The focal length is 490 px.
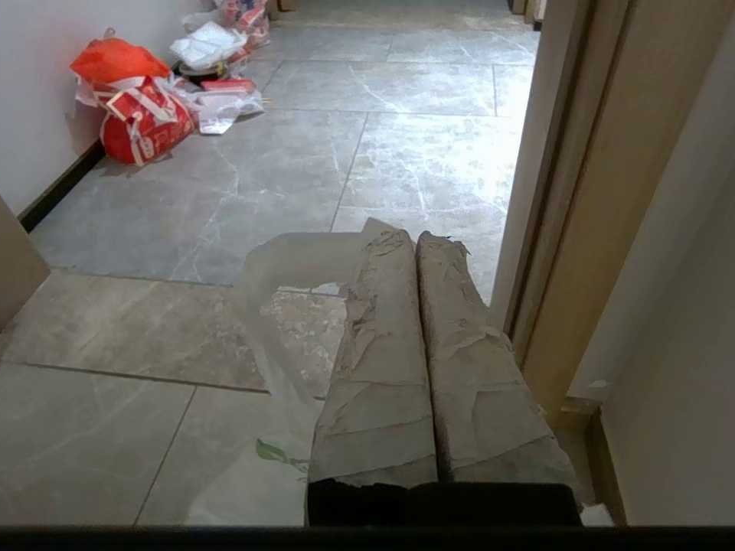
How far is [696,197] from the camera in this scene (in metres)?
0.50

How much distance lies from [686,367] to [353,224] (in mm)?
852

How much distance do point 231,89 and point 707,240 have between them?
1488mm

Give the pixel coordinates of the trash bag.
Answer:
(284,321)

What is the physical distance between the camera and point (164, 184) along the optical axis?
1377mm

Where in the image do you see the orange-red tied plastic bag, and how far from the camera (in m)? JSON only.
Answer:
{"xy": [142, 122], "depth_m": 1.350}

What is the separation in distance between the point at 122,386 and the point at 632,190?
34.63 inches

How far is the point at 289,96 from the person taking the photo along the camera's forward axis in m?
1.74

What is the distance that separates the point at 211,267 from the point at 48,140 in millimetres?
621

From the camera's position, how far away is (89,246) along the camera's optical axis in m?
1.20

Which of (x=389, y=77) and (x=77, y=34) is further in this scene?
(x=389, y=77)

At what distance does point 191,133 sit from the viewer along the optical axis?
1573 mm

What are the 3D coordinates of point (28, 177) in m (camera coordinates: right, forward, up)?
(-0.858, 1.249, 0.248)

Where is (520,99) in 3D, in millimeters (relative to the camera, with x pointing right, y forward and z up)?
(511, 1658, 588)

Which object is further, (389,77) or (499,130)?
(389,77)

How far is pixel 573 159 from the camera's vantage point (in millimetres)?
506

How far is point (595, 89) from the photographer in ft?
1.50

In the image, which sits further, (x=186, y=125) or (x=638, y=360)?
(x=186, y=125)

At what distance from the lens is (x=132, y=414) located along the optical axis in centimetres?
86.7
